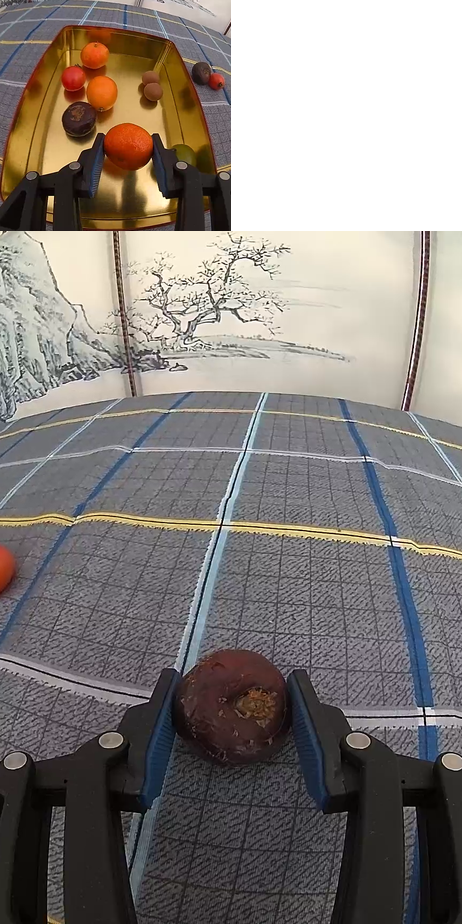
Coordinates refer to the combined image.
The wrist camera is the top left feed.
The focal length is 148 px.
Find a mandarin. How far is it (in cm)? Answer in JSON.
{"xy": [129, 146], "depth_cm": 9.3}
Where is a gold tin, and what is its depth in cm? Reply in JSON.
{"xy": [187, 90], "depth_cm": 17.2}
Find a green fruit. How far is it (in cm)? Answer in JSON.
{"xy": [185, 154], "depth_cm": 12.6}
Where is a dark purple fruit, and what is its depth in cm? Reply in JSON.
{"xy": [79, 118], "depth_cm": 13.6}
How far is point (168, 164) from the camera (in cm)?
7.6
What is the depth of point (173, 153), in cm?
8.6
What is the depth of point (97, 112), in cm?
17.3
